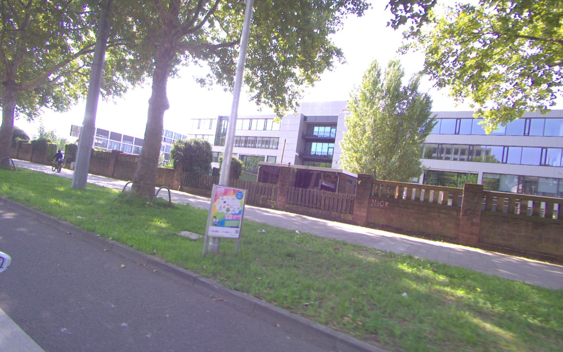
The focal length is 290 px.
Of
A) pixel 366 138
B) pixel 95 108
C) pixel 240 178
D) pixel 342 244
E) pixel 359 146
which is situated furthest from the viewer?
pixel 359 146

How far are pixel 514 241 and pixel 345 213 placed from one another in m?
6.98

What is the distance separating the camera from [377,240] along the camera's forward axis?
10.2 metres

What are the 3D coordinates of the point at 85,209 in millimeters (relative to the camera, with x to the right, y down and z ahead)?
(-5264, 646, 7723)

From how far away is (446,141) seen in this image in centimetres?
4330

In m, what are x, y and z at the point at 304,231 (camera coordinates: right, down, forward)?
(0.73, 1.54, 9.82)

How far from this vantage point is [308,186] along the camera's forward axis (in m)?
17.7

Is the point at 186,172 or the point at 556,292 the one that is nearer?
the point at 556,292

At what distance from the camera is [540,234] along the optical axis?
1120 cm

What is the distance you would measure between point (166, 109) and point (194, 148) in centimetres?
1103

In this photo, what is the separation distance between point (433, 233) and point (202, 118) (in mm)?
65582

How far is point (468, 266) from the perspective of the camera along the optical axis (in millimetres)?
7792

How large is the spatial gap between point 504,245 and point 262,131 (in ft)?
172

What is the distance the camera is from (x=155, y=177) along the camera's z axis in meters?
10.5

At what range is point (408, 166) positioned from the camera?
26931mm

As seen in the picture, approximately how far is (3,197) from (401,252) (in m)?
11.2

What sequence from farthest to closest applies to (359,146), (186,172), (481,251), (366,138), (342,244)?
(359,146)
(366,138)
(186,172)
(481,251)
(342,244)

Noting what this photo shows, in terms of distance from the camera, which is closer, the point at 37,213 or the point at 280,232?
the point at 37,213

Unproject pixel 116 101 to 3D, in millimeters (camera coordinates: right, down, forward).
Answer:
(-14763, -7106, 25765)

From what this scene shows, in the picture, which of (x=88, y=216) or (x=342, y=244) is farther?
(x=342, y=244)

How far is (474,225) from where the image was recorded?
1223 centimetres

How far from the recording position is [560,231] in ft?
35.8

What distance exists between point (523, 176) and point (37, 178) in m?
50.2
